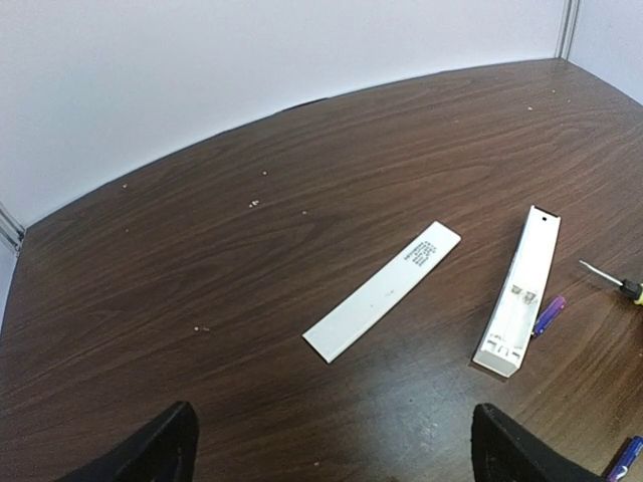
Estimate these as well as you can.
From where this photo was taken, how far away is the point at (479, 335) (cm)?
22.2
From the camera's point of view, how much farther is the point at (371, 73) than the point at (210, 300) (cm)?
22.2
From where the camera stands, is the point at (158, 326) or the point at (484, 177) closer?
point at (158, 326)
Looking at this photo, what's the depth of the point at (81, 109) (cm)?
34.6
